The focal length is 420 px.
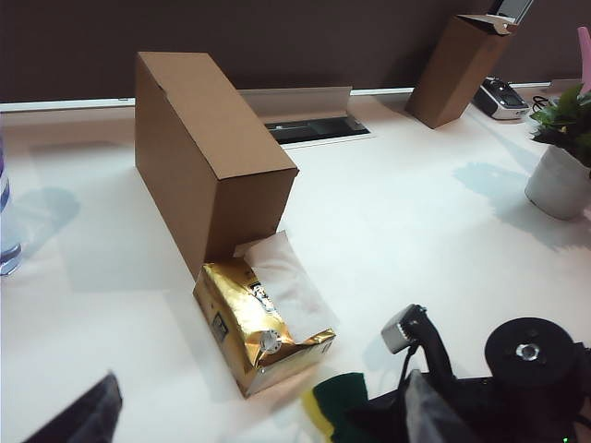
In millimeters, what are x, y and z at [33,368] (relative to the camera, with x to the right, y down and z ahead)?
(-247, 134, 385)

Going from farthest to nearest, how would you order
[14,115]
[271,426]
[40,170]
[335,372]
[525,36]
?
[525,36] > [14,115] > [40,170] > [335,372] > [271,426]

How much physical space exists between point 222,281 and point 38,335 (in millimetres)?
181

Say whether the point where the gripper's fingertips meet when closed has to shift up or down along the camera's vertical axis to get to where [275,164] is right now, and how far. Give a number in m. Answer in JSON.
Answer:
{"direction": "up", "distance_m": 0.097}

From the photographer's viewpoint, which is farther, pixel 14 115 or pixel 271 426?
pixel 14 115

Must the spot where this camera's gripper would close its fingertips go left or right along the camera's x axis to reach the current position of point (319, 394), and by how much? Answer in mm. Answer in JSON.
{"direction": "right", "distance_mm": 26}

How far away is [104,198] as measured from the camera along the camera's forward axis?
21.89 inches

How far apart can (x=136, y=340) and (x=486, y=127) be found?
1072 millimetres

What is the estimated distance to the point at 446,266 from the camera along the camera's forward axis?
2.223 feet

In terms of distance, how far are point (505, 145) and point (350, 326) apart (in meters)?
0.83

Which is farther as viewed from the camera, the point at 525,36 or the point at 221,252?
the point at 525,36

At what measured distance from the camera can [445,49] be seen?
953 millimetres

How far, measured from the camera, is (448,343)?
56.1 cm

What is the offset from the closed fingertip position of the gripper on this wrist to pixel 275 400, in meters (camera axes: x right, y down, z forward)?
(-0.020, 0.145, 0.339)

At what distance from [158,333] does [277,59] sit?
56.8 cm

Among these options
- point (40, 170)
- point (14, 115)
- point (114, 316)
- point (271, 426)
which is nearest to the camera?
point (271, 426)

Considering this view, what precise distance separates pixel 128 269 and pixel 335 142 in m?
0.50

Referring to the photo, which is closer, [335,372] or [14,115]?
[335,372]

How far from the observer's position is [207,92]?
0.48 metres

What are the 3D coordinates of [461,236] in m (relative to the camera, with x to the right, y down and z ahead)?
(0.281, 0.025, 0.749)

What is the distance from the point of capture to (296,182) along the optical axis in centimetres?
71.4

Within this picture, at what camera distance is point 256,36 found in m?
0.74

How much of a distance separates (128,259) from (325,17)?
1.893ft

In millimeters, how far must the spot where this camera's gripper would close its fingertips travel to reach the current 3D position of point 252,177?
325

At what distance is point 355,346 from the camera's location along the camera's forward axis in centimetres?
51.2

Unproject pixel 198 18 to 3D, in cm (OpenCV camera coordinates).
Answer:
(-16.5, -32.0, 66.1)

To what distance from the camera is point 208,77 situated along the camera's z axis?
20.03 inches
